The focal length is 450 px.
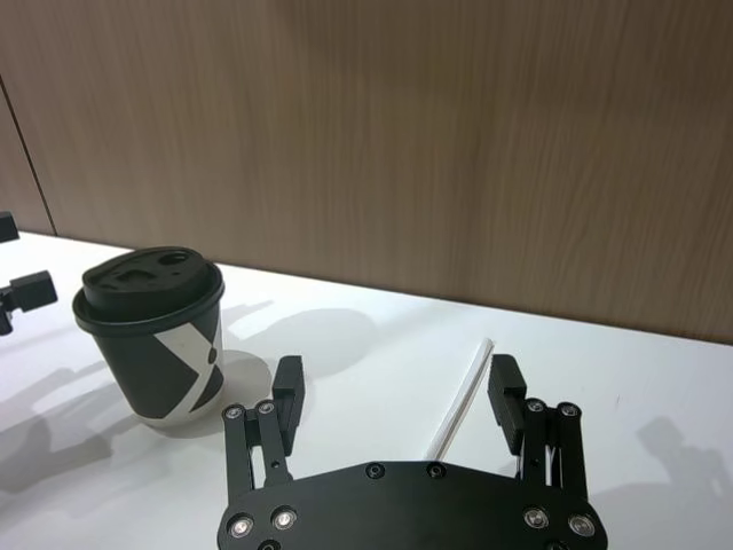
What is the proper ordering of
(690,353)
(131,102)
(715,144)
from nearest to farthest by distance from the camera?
(715,144), (690,353), (131,102)

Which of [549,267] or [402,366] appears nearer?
[402,366]

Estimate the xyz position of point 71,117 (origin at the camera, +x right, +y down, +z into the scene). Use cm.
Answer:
(-33.8, -17.9, 50.7)

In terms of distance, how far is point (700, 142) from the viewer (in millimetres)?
328

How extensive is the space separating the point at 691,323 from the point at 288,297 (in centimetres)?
37.6

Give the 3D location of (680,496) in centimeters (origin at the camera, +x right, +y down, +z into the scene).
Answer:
(18.6, 13.2, 26.6)

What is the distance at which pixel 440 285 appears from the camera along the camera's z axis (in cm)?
45.8

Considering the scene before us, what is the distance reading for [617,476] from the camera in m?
0.278

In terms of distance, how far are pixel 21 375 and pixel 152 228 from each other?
23.4 cm

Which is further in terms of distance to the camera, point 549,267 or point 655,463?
point 549,267

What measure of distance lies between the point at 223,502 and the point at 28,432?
0.158m

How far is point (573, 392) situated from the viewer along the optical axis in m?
0.342

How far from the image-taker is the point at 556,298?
424 millimetres

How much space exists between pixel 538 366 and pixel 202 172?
387mm

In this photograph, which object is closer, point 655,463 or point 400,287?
point 655,463

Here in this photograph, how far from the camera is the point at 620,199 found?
14.34 inches

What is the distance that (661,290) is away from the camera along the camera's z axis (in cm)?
38.9

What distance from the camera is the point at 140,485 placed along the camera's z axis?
27.2 centimetres

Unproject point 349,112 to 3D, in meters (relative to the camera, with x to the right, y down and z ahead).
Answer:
(-0.017, -0.145, 0.402)

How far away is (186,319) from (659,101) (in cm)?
35.9

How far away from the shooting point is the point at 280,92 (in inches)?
16.30

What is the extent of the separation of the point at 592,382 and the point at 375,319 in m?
0.191

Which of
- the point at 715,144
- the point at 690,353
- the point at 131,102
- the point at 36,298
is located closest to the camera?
the point at 36,298
